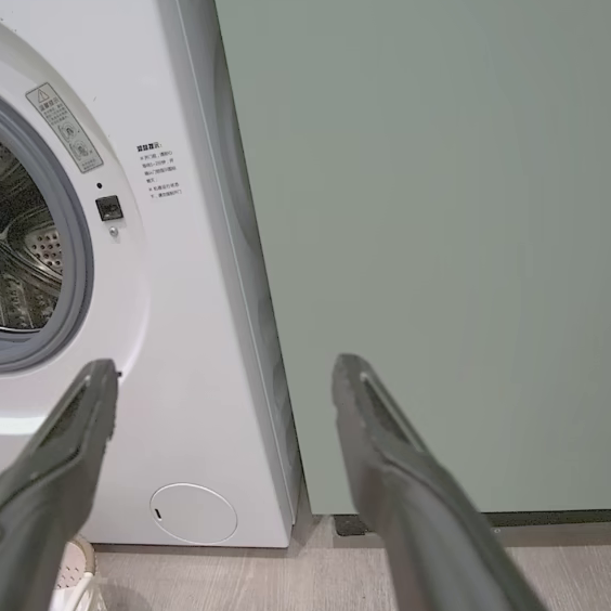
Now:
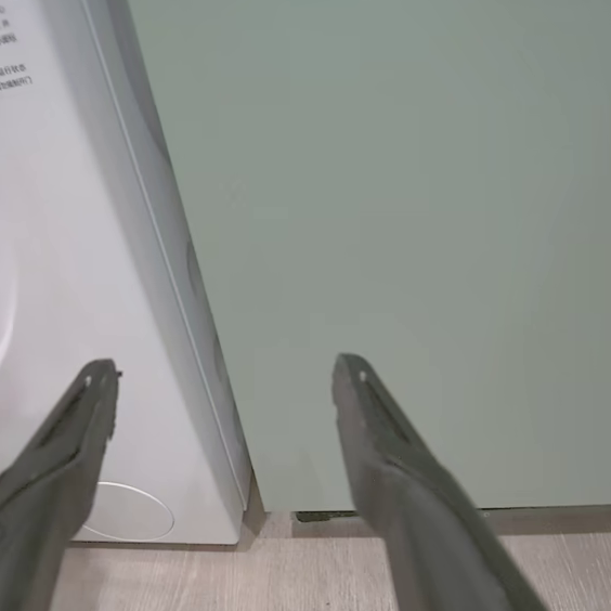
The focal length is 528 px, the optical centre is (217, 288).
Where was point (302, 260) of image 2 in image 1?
[343, 306]
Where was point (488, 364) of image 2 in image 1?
[477, 384]
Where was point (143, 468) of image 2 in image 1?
[217, 477]
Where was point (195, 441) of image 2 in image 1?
[262, 447]
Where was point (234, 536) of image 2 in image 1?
[285, 541]
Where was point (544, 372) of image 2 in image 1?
[518, 391]
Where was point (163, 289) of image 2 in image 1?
[247, 326]
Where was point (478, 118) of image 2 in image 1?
[452, 216]
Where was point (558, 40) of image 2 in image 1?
[495, 172]
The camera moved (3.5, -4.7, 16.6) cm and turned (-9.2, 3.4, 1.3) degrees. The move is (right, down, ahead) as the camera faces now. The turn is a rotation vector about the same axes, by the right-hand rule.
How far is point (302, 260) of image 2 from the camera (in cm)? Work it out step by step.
Same point in image 1: (343, 306)
Lens distortion: small
Corrected for the turn = (343, 306) rotated by (9.2, -3.4, -1.3) degrees = (311, 219)
Parallax in y = 219 - 260 = -41 px
Pixels from centre = 219 - 288 = -69 px
Depth = (focal length × move down - pixels from centre × move ahead) / parallax = (528 × (-4.7) - (-69) × 16.6) / (-41) = (-2481.6 - (-1145.4)) / (-41) = -1336.2 / (-41) = 32.6 cm
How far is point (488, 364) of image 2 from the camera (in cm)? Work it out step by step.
Same point in image 1: (477, 384)
Lens distortion: small
Corrected for the turn = (477, 384) rotated by (9.2, -3.4, -1.3) degrees = (437, 291)
Parallax in y = 291 - 364 = -73 px
Pixels from centre = 291 - 288 = 3 px
Depth = (focal length × move down - pixels from centre × move ahead) / parallax = (528 × (-4.7) - 3 × 16.6) / (-73) = (-2481.6 - 49.8) / (-73) = -2531.4 / (-73) = 34.7 cm
